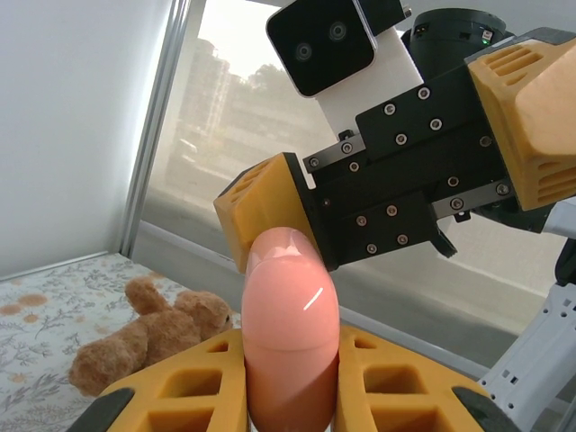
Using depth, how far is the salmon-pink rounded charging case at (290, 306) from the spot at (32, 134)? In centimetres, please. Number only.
74.5
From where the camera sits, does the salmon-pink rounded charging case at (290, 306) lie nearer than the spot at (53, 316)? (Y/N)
Y.
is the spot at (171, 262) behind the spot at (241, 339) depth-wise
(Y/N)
Y.
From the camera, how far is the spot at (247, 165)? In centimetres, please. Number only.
85.3
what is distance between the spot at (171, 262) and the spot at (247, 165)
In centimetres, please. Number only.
34.1
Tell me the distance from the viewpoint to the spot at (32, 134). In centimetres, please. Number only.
63.4
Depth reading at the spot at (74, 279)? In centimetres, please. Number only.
70.0
